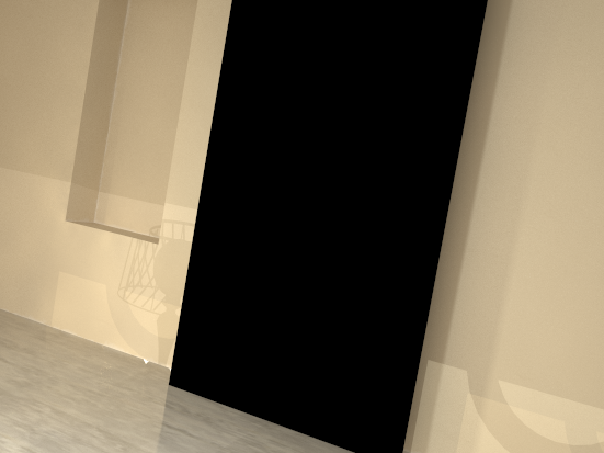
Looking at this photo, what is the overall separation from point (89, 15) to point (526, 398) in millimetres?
3093

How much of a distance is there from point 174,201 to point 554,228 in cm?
193

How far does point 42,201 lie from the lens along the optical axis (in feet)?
17.9

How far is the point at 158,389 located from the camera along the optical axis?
446 cm

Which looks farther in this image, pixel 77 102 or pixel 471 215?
pixel 77 102

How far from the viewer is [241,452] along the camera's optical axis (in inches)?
148

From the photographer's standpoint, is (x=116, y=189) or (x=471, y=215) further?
(x=116, y=189)

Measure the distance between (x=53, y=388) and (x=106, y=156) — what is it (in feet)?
5.84

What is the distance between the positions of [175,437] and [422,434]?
3.55 ft

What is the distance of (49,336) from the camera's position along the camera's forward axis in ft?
16.9

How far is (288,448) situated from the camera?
12.9 feet

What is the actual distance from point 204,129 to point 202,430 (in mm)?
1611

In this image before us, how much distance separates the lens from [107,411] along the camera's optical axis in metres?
3.95

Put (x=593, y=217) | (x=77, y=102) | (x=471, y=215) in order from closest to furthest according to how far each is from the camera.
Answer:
(x=593, y=217) → (x=471, y=215) → (x=77, y=102)

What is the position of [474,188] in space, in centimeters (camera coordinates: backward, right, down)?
(-412, 71, -16)

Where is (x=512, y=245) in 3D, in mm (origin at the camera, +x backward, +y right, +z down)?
(-4025, 843, 76)

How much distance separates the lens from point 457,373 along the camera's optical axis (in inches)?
162

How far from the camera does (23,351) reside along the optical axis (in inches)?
185

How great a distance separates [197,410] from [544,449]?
4.72 feet

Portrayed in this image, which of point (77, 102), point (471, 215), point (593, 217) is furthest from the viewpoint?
point (77, 102)

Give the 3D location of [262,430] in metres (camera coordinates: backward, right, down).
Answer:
(-4.12, -0.17, 0.87)

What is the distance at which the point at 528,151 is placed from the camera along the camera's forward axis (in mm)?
4006
